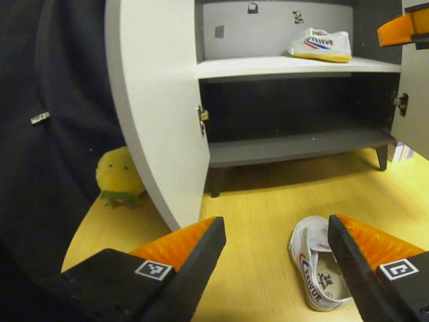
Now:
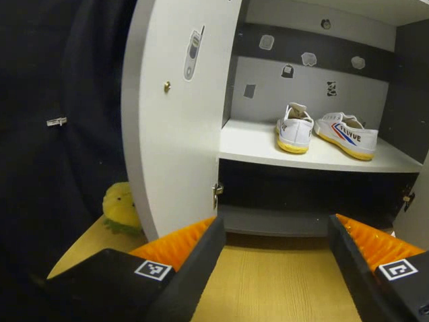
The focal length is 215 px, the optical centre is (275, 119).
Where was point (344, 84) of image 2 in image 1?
[309, 12]
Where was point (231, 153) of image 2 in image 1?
[210, 72]
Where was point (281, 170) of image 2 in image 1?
[267, 105]
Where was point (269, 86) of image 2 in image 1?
[237, 24]
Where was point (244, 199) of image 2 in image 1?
[236, 135]
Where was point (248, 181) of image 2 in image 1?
[236, 121]
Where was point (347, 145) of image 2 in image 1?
[322, 52]
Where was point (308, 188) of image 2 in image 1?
[297, 117]
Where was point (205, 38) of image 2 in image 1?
out of view
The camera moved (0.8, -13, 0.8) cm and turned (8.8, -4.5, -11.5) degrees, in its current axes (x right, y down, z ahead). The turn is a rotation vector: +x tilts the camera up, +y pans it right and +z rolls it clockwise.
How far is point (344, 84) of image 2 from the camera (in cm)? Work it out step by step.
Same point in image 1: (309, 12)
Lens distortion: too large to triangulate
Depth ~ 64.8 cm
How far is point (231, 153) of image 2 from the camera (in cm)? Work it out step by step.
Same point in image 1: (210, 72)
Lens distortion: too large to triangulate
Depth ~ 39.0 cm
